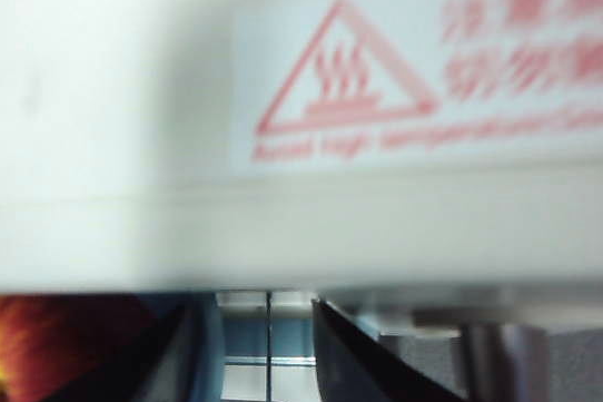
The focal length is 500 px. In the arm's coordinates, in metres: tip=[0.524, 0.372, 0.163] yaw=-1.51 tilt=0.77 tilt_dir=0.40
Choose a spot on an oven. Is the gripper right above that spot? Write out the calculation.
Oven: at (59, 120)
Where the gripper would land: (255, 315)
Error right in the image ≈ -0.010 m
Error up in the image ≈ 0.019 m
Image right, in the arm's axes = (cos(yaw), sin(yaw)) = (cos(-1.51), sin(-1.51)) = (0.061, -0.998)
Image up, in the arm's axes = (-sin(yaw), cos(yaw)) = (0.998, 0.061)
Move = error right * image right + error up * image up = -0.010 * (0.061, -0.998) + 0.019 * (0.998, 0.061) = (0.018, 0.011) m
New position = tip + move = (0.524, 0.372) + (0.018, 0.011) = (0.542, 0.383) m
Length of the move = sqrt(0.018^2 + 0.011^2) = 0.021 m
Lined up (within 0.02 m)? 0.021 >= 0.02, so no
